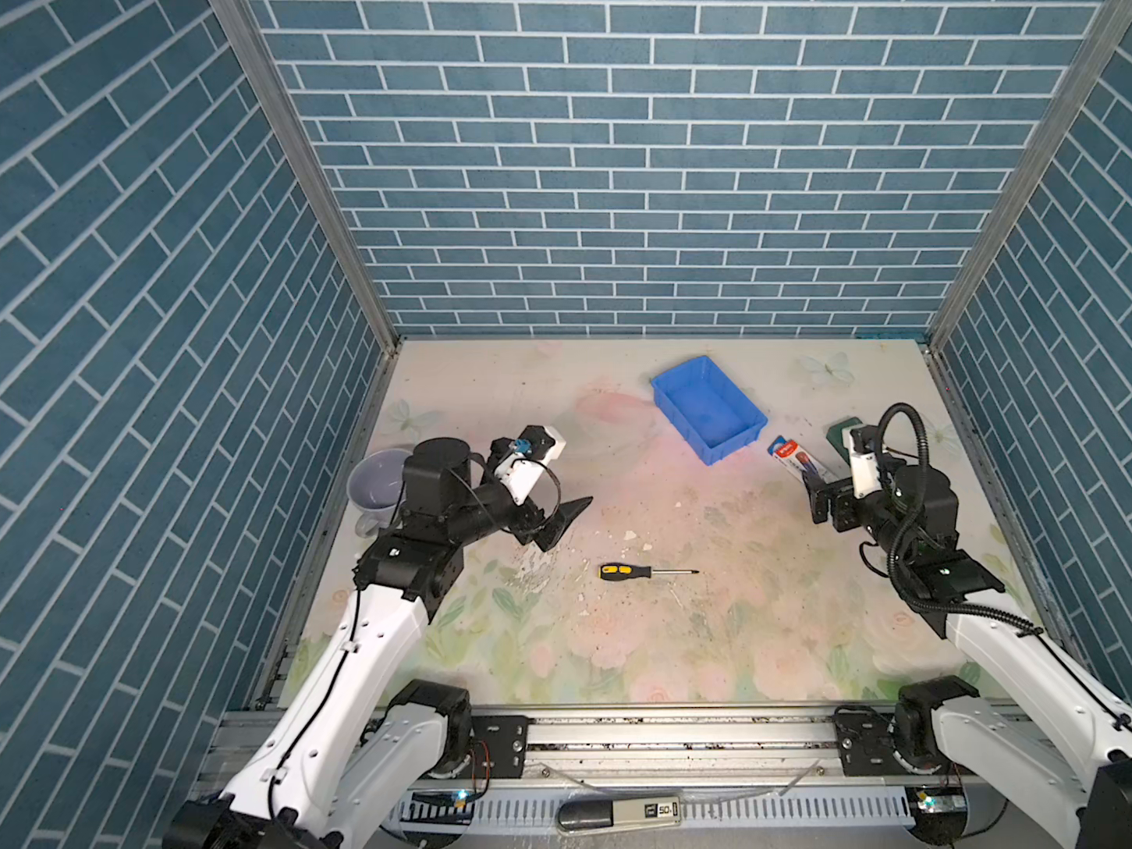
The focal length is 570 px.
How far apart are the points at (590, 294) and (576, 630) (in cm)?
64.1
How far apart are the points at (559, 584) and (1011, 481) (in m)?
0.819
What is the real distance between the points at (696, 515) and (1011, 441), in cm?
58.5
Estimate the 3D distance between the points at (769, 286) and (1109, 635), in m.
0.777
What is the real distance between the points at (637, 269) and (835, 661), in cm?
75.5
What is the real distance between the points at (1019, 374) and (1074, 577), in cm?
33.9
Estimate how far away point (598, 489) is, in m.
1.007
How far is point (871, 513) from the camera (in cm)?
72.7
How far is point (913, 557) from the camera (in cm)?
64.4
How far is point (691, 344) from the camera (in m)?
1.230
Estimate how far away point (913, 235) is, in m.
1.094
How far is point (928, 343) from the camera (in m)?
1.256
